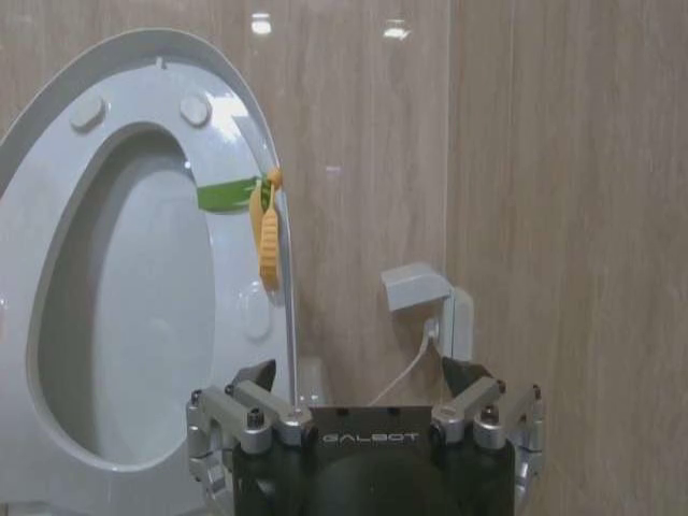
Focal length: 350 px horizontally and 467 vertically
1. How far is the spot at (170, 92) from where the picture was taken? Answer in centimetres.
44.3 centimetres
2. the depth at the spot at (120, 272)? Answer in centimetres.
44.5 centimetres
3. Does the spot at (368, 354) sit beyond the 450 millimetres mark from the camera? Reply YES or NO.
YES
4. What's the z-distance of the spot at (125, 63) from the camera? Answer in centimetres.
47.7 centimetres
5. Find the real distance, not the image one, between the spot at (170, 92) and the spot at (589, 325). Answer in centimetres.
54.5 centimetres
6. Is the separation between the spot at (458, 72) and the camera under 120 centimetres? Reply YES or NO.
YES
